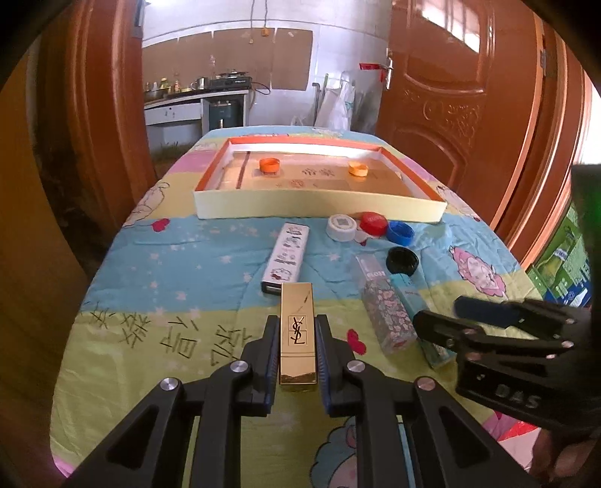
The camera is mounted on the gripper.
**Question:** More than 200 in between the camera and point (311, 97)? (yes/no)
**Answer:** No

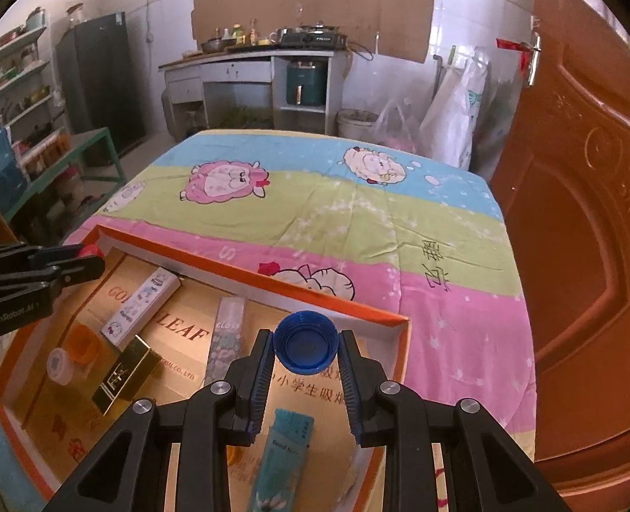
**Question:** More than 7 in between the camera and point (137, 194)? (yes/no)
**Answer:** Yes

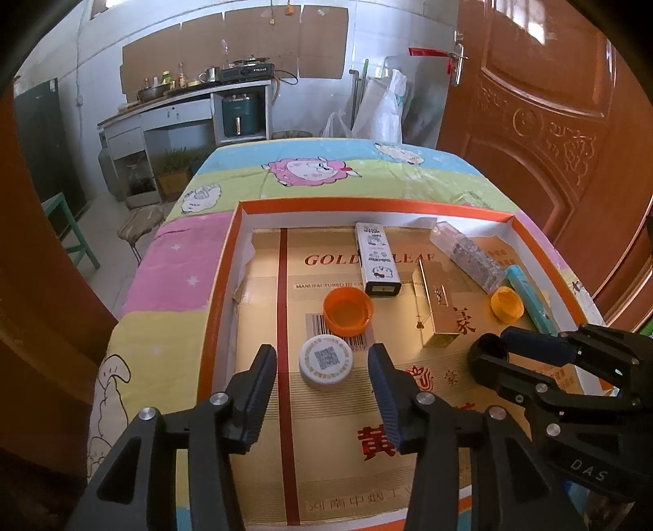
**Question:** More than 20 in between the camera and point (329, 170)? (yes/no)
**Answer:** No

